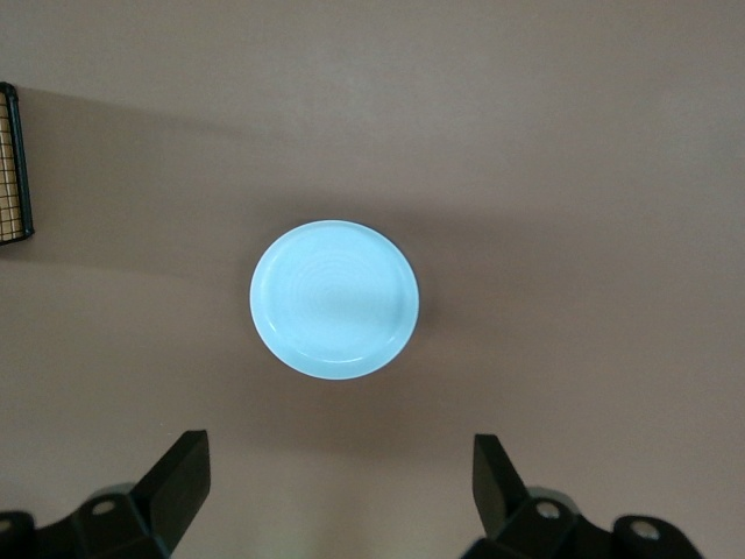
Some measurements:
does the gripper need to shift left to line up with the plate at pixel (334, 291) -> yep
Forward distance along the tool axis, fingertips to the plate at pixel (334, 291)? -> 345mm
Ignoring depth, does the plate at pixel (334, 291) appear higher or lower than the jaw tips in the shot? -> higher
